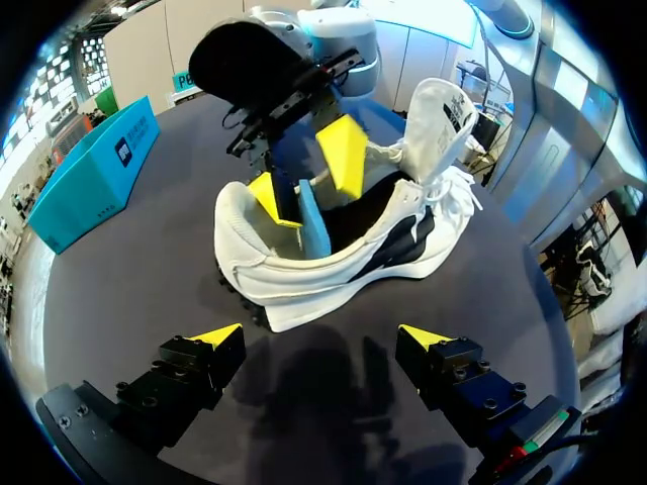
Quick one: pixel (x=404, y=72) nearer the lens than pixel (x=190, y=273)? no
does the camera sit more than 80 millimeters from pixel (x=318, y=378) yes
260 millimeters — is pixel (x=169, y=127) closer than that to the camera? no
